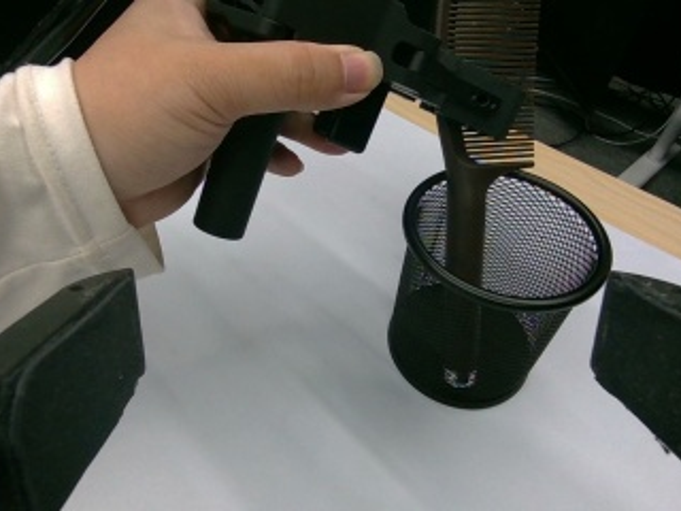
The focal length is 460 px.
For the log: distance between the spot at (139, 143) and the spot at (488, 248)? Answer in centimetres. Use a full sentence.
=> The direct distance between the spot at (139, 143) and the spot at (488, 248) works out to 18.2 centimetres.
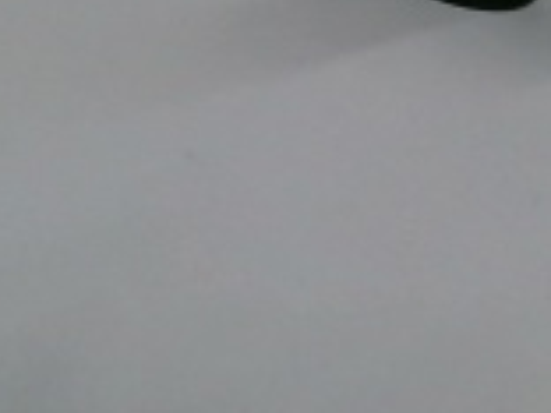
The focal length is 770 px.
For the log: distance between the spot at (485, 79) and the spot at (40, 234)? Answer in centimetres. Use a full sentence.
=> The direct distance between the spot at (485, 79) and the spot at (40, 234) works out to 18.4 centimetres.
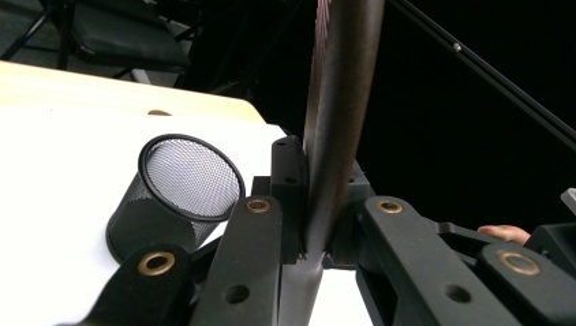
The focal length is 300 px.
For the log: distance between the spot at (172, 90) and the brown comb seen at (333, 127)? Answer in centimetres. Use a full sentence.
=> The direct distance between the spot at (172, 90) and the brown comb seen at (333, 127) works out to 51.3 centimetres.
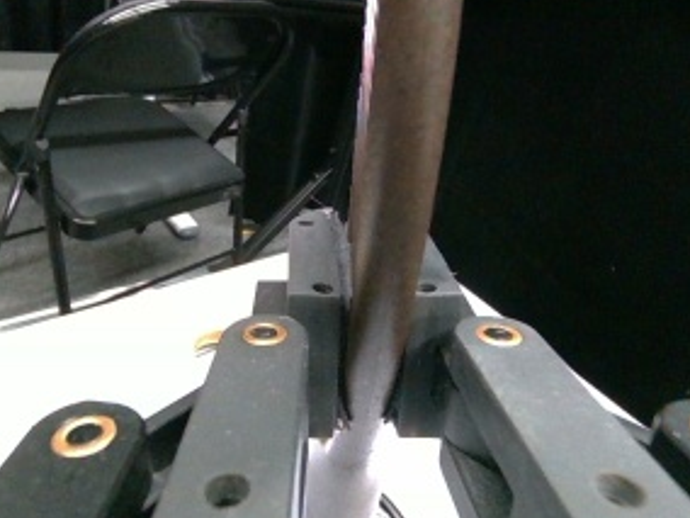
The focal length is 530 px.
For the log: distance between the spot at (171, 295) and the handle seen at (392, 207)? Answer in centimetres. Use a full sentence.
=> The direct distance between the spot at (171, 295) and the handle seen at (392, 207) works out to 41.4 centimetres.
